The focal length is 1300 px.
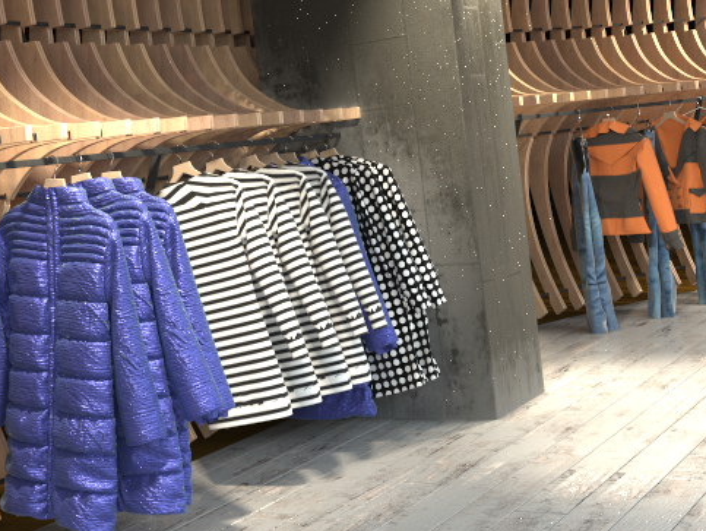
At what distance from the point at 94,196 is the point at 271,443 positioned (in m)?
1.98

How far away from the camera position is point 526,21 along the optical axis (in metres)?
9.16

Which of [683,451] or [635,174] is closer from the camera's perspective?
[683,451]

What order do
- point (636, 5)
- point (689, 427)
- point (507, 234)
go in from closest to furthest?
point (689, 427)
point (507, 234)
point (636, 5)

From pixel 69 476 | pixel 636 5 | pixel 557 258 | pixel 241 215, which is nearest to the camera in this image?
pixel 69 476

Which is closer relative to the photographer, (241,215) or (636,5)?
(241,215)

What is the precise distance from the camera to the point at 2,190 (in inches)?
202

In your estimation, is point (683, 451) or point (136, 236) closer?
point (136, 236)

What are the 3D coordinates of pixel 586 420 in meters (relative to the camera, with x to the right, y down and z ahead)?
(1.06, 0.70, 6.09)

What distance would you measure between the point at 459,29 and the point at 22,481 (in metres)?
2.95

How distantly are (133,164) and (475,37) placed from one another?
182 centimetres

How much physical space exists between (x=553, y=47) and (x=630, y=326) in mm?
2067

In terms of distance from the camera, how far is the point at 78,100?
5387 millimetres

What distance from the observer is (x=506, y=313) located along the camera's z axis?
6461mm

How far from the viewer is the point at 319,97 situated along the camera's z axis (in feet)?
21.4

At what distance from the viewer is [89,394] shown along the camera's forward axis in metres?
4.54

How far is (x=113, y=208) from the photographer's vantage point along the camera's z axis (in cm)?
462

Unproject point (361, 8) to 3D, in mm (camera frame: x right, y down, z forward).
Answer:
(45, -1266, 6336)

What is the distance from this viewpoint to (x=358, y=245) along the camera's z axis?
5.90 metres

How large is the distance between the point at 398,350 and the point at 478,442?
0.55m

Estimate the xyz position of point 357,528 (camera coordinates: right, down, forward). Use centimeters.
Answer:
(1, 93, 473)

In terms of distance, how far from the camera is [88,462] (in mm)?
4565

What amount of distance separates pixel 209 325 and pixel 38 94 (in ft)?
3.89
